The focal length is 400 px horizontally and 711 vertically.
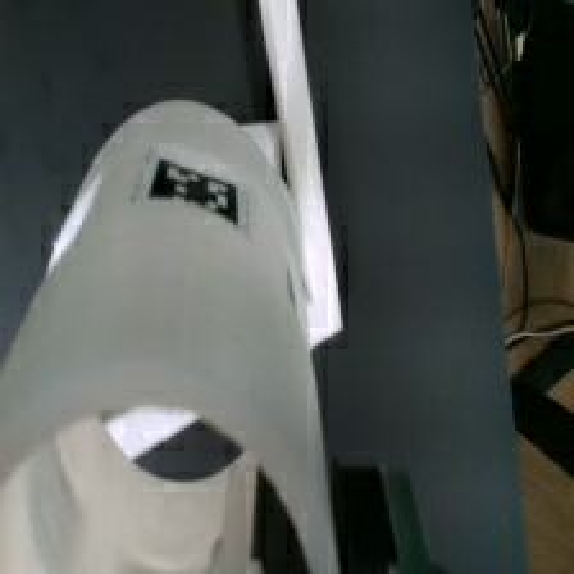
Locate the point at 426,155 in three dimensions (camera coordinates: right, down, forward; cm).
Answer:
(11.8, -6.2, 35.4)

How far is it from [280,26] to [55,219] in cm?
18.2

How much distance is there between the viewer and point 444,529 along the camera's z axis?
39.0 cm

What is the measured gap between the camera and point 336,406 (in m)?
0.356

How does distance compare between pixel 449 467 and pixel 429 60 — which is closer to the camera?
pixel 429 60

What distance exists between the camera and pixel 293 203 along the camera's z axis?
305 millimetres

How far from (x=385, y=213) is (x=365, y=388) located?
3.48 inches

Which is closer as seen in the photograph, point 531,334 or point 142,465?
point 142,465

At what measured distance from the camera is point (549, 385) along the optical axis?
1110 millimetres

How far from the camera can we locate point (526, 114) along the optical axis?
91.9cm

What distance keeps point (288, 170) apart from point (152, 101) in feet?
0.347

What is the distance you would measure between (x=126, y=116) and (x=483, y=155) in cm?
30.1

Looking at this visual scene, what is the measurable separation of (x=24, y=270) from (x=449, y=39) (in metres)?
0.353

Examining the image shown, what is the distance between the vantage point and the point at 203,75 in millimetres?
310

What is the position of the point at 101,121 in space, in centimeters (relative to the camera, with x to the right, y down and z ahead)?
(-13.9, -6.6, 29.8)

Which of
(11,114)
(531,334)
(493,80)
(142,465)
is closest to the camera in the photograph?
(11,114)

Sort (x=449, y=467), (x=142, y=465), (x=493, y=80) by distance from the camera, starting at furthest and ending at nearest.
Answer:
(x=493, y=80)
(x=449, y=467)
(x=142, y=465)

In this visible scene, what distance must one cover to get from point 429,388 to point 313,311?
13.3 centimetres

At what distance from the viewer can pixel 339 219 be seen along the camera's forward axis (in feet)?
1.122

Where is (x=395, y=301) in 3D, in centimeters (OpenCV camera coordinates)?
(9.3, 0.9, 35.9)

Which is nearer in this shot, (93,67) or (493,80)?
(93,67)

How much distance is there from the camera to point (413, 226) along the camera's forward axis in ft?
1.171

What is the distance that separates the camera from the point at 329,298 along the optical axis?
1.029 feet
